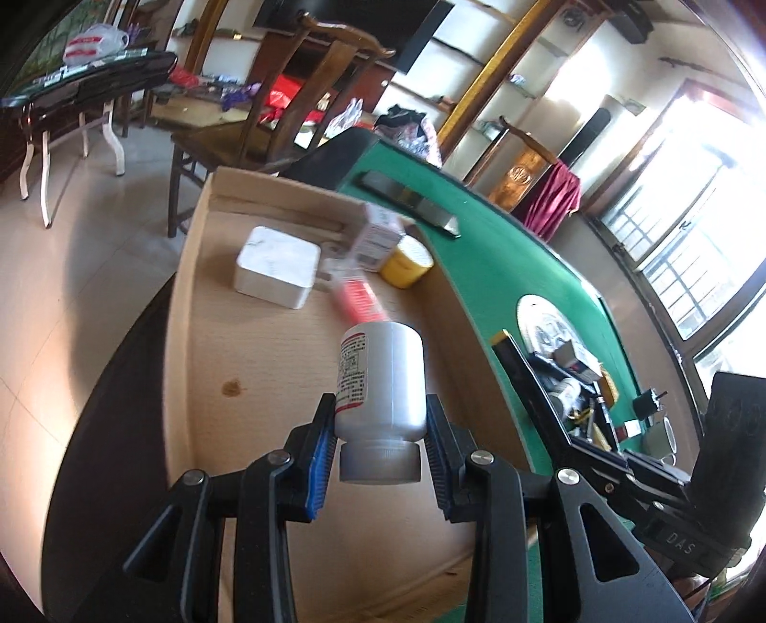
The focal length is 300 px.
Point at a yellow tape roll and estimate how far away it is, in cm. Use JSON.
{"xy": [407, 261], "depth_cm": 24.7}
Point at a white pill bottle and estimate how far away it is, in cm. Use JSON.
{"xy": [383, 379], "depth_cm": 10.0}
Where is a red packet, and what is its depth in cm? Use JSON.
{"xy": [357, 300], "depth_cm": 20.6}
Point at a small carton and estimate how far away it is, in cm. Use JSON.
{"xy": [376, 235], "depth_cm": 23.2}
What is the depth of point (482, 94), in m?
1.48
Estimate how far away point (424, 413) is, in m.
0.10
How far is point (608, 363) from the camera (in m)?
0.48
